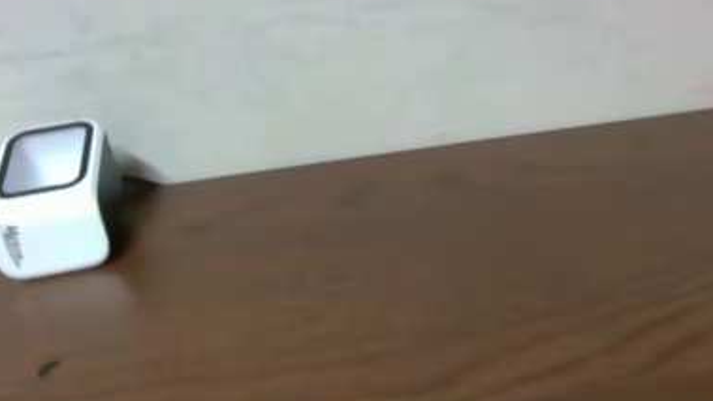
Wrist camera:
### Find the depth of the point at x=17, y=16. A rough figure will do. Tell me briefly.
I'd say 55 centimeters.

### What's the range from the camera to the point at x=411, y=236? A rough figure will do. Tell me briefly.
Looks like 47 centimeters.

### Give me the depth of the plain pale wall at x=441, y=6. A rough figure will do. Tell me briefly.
The depth is 56 centimeters.

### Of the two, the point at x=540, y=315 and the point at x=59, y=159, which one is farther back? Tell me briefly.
That's the point at x=59, y=159.

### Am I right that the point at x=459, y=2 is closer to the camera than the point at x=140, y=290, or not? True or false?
False

